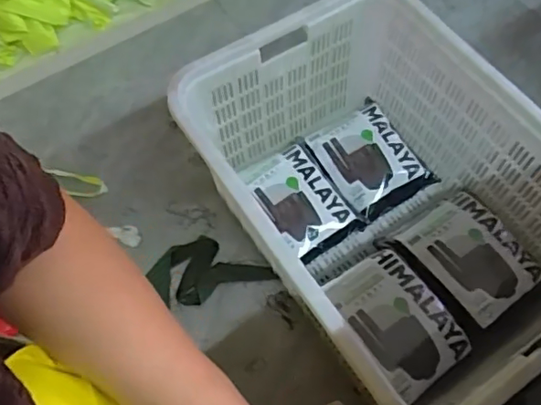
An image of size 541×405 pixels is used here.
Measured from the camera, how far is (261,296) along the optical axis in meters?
1.267

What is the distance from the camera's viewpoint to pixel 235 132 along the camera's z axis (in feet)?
4.191

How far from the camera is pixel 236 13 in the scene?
172.5 centimetres

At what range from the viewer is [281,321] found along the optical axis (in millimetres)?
1249

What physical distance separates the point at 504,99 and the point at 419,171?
30.7 cm

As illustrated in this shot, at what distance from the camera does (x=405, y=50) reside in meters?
1.242

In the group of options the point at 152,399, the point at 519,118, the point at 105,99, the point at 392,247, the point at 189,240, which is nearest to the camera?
the point at 152,399

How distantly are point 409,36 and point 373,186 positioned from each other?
35.5 centimetres

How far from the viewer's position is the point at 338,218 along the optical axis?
4.177 feet

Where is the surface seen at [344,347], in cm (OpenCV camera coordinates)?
(11.3, 22.4, 83.1)

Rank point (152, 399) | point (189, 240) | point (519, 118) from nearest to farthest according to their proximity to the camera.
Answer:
point (152, 399) < point (519, 118) < point (189, 240)

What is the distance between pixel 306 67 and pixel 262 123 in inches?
6.71

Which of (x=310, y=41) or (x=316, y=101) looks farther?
(x=316, y=101)

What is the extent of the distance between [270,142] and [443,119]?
16.72 inches

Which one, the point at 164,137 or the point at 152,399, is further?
the point at 164,137

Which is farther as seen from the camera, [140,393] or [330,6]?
[330,6]

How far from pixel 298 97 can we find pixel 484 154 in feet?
1.505

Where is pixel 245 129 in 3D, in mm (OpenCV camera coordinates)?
(-59, -173, 1292)

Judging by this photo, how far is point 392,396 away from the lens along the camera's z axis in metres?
0.796

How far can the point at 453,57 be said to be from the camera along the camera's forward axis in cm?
113.5

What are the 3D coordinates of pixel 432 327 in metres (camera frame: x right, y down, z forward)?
(0.322, 0.248, 1.070)

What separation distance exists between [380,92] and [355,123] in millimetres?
100

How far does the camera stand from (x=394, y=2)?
116.7 centimetres
